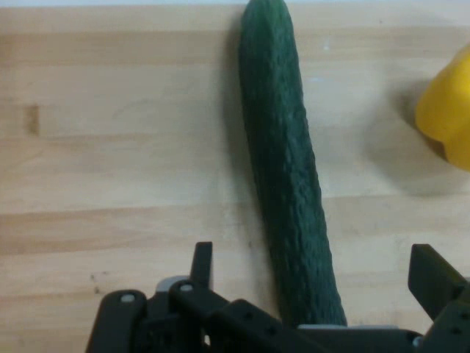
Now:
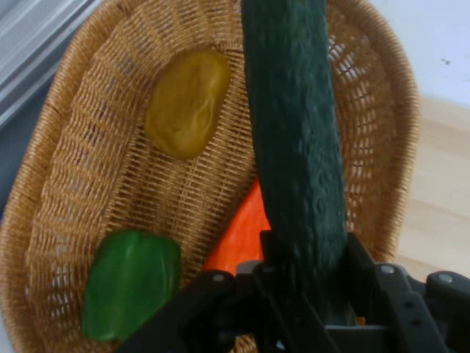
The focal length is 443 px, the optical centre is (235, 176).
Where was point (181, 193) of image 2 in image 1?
out of view
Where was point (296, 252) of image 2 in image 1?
moved
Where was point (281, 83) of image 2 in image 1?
moved
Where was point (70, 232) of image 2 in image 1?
out of view
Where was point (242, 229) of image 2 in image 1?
out of view
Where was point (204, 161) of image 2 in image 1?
out of view
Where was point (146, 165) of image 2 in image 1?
out of view
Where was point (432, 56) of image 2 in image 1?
out of view
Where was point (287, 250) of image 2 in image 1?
moved
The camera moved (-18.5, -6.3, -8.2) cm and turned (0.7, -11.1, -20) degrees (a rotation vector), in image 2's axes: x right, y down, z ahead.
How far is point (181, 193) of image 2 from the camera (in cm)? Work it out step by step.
Same point in image 1: out of view, so can't triangulate
Depth ≈ 37.0 cm
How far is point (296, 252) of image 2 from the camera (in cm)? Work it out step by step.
Same point in image 1: it moved, so can't triangulate
Depth ≈ 14.7 cm
